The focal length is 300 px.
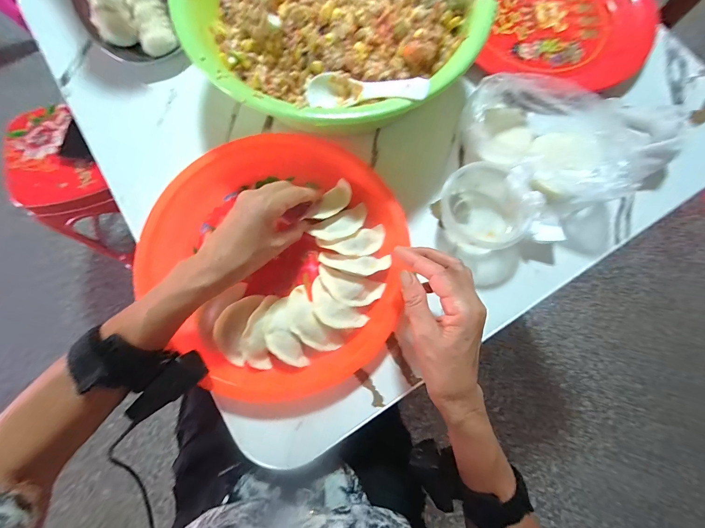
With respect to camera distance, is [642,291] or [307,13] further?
[642,291]

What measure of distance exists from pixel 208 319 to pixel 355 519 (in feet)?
0.755

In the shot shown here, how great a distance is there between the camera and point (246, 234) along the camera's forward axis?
27.7 centimetres

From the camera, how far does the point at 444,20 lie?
1.119 ft

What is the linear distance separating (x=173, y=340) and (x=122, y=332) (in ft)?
0.183

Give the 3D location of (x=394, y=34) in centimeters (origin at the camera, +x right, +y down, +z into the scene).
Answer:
(4.5, -24.4, 31.6)

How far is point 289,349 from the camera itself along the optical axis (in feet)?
1.040

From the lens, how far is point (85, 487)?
861 millimetres

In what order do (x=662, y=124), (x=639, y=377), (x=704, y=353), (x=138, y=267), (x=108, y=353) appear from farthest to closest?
1. (x=704, y=353)
2. (x=639, y=377)
3. (x=662, y=124)
4. (x=138, y=267)
5. (x=108, y=353)

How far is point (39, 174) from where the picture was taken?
0.687m

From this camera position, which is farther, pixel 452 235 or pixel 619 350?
pixel 619 350

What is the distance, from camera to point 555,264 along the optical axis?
363 mm

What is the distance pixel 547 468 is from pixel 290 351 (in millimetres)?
993

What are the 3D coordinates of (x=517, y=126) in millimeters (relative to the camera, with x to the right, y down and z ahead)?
(212, -177, 385)

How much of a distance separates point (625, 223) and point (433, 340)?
0.323 m

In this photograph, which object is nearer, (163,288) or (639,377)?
(163,288)

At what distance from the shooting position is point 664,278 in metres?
0.976

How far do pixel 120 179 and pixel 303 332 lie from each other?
30.4 cm

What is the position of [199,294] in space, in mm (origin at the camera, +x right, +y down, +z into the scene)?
(-136, 27, 266)

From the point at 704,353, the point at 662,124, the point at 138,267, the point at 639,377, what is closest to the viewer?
the point at 138,267

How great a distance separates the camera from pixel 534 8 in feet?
1.446

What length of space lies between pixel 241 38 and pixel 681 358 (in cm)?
153.0

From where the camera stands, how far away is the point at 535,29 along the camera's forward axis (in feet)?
1.422
